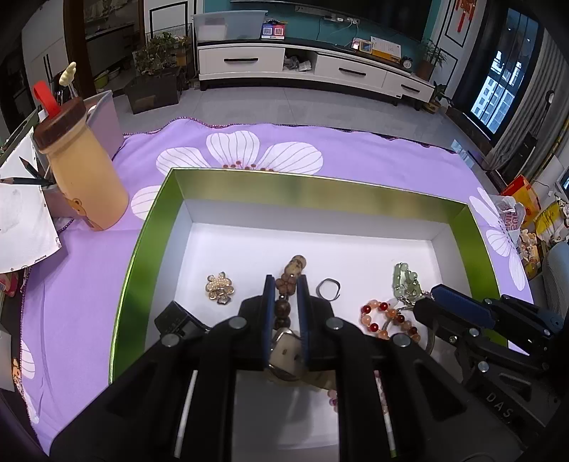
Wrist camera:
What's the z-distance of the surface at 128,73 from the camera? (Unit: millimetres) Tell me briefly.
Measured from the camera, the surface at 128,73 is 1823 millimetres away.
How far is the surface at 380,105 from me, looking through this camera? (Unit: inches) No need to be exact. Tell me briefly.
In camera coordinates, the surface at 380,105 has a depth of 61 inches.
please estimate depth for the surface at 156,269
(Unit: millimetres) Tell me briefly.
In camera coordinates, the surface at 156,269 has a depth of 131 millimetres.
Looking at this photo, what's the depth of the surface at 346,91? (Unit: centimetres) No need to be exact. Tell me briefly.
The z-distance from the camera to the surface at 346,91 is 150 centimetres.
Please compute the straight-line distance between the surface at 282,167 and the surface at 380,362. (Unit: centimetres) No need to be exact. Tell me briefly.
The real-world distance between the surface at 282,167 and the surface at 380,362 is approximately 24 centimetres.
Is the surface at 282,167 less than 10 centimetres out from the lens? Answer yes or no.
no
